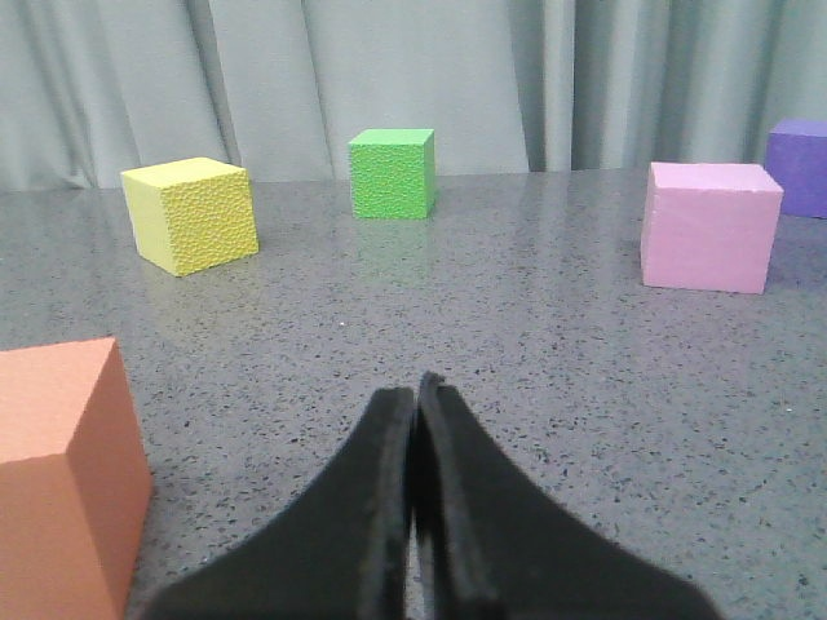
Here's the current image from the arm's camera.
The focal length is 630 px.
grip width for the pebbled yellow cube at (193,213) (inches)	3.3
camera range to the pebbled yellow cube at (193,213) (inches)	15.9
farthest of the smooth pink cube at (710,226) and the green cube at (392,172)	green cube
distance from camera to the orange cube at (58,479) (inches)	6.1
